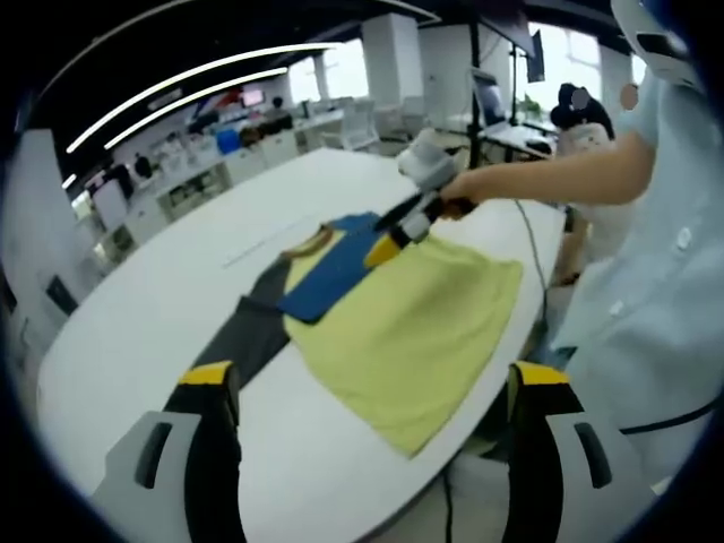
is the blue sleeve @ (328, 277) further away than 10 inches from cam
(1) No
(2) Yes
2
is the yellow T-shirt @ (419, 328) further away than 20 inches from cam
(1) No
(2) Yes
1
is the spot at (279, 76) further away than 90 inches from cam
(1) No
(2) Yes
2
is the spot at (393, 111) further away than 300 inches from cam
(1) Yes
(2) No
2
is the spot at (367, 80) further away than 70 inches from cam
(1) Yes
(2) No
1
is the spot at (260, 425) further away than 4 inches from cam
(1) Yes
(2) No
1
